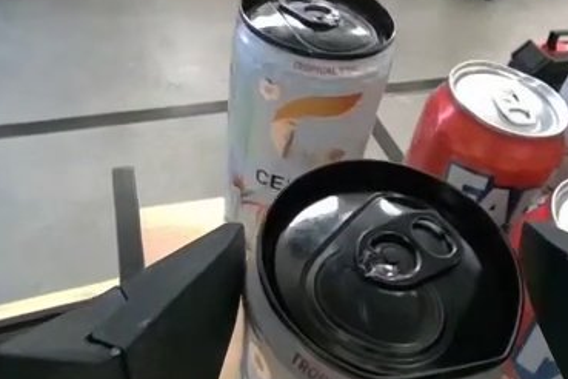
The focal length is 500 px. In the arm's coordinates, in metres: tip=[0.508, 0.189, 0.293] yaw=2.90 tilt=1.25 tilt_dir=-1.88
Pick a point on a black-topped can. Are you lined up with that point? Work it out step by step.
Black-topped can: at (376, 287)
Spot straight below the gripper: (387, 247)
Gap right in the picture ≈ -0.006 m
Gap up in the picture ≈ -0.020 m
Picture right, in the arm's axes = (cos(yaw), sin(yaw)) = (cos(2.90), sin(2.90)) = (-0.971, 0.239)
Picture up, in the arm's axes = (-sin(yaw), cos(yaw)) = (-0.239, -0.971)
Move = gap right * picture right + gap up * picture up = -0.006 * (-0.971, 0.239) + (-0.020) * (-0.239, -0.971) = (0.011, 0.018) m
Target = tip + move = (0.508, 0.189) + (0.011, 0.018) = (0.519, 0.207) m
Distance to move = sqrt(0.011^2 + 0.018^2) = 0.021 m
Lined up (within 0.02 m)? 0.021 >= 0.02, so no
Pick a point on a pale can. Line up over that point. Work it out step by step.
Pale can: at (305, 87)
Spot straight below the gripper: (387, 247)
Gap right in the picture ≈ -0.022 m
Gap up in the picture ≈ 0.064 m
Picture right, in the arm's axes = (cos(yaw), sin(yaw)) = (cos(2.90), sin(2.90)) = (-0.971, 0.239)
Picture up, in the arm's axes = (-sin(yaw), cos(yaw)) = (-0.239, -0.971)
Move = gap right * picture right + gap up * picture up = -0.022 * (-0.971, 0.239) + 0.064 * (-0.239, -0.971) = (0.006, -0.067) m
Target = tip + move = (0.508, 0.189) + (0.006, -0.067) = (0.514, 0.122) m
Distance to move = sqrt(0.006^2 + (-0.067)^2) = 0.067 m
Lined up already (within 0.02 m)? 0.067 >= 0.02, so no
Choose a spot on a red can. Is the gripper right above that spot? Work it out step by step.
Red can: at (493, 131)
Spot straight below the gripper: (387, 247)
Gap right in the picture ≈ 0.058 m
Gap up in the picture ≈ 0.092 m
Picture right, in the arm's axes = (cos(yaw), sin(yaw)) = (cos(2.90), sin(2.90)) = (-0.971, 0.239)
Picture up, in the arm's axes = (-sin(yaw), cos(yaw)) = (-0.239, -0.971)
Move = gap right * picture right + gap up * picture up = 0.058 * (-0.971, 0.239) + 0.092 * (-0.239, -0.971) = (-0.078, -0.075) m
Target = tip + move = (0.508, 0.189) + (-0.078, -0.075) = (0.430, 0.114) m
Distance to move = sqrt((-0.078)^2 + (-0.075)^2) = 0.108 m
Lined up (within 0.02 m)? 0.108 >= 0.02, so no
